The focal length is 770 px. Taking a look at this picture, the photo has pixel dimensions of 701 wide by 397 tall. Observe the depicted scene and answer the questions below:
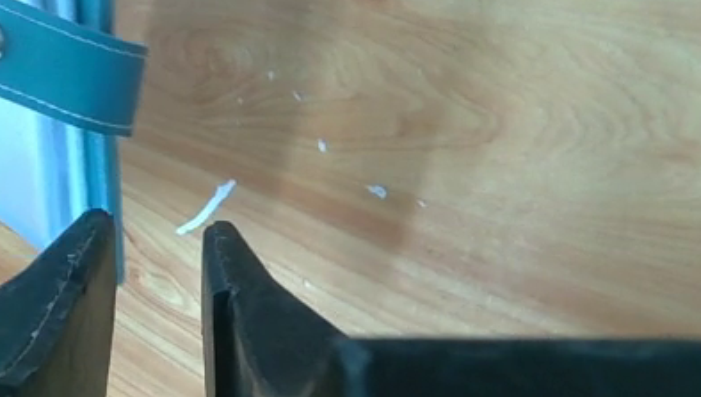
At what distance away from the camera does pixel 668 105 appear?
21.6 cm

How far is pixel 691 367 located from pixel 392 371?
0.013 metres

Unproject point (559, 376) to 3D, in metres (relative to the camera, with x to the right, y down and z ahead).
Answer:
(0.009, 0.008, 0.037)

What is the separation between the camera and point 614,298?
0.220m

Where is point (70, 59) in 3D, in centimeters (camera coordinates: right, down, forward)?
(-5.9, -2.9, 15.4)

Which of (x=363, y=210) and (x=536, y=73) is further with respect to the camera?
(x=363, y=210)

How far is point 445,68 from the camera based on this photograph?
24.6cm

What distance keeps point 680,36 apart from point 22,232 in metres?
0.183

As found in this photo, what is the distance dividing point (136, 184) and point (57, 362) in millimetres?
227

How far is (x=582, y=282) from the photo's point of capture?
22.4 cm

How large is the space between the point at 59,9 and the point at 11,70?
19mm

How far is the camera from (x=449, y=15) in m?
0.246

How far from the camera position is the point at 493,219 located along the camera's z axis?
0.774 ft

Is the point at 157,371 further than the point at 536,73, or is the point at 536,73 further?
the point at 157,371

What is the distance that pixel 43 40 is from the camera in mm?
151

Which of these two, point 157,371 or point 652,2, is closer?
point 652,2

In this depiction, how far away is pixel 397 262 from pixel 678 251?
0.076 m

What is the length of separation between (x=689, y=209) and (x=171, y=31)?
194 mm

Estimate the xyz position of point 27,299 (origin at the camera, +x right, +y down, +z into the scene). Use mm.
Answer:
(-41, 13, 92)

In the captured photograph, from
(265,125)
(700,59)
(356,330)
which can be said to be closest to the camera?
(700,59)

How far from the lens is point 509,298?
0.763 feet

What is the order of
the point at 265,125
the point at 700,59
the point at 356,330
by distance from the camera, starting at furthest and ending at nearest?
the point at 265,125, the point at 356,330, the point at 700,59

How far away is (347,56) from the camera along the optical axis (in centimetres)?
26.3
